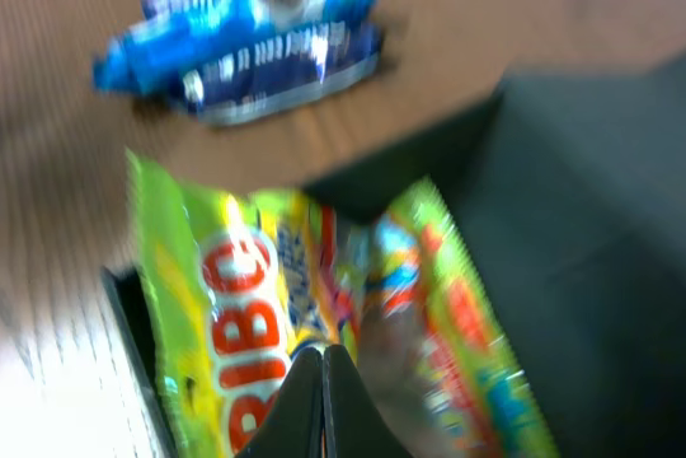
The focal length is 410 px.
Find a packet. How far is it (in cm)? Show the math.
Position in the image: (282, 71)
Edge pixels: (182, 108), (381, 37)
Size in the image = sqrt((381 - 182)^2 + (108 - 37)^2) = 211 px
Real size ≈ 13.4 cm
Distance from the camera = focal length * real size / size in the image = 410 * 13.4 / 211 = 26.0 cm
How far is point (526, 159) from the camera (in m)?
0.17
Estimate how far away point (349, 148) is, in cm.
25.8
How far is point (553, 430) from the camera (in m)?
0.19
